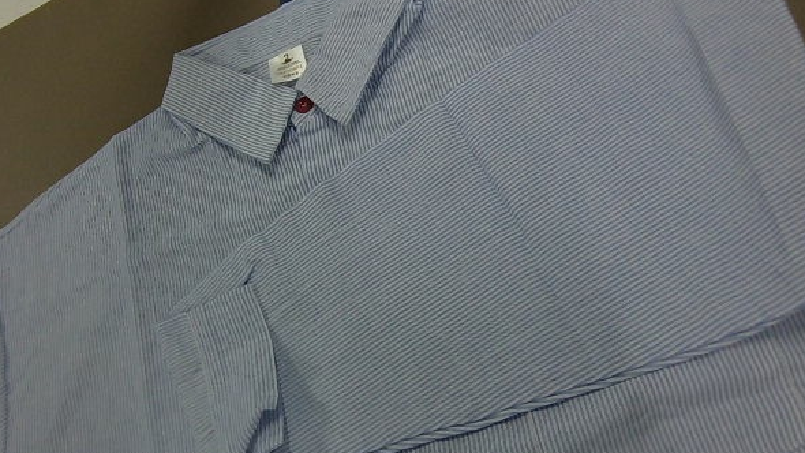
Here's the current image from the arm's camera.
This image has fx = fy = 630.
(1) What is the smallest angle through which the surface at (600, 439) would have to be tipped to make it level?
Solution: about 9°
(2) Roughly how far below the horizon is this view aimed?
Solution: about 68°
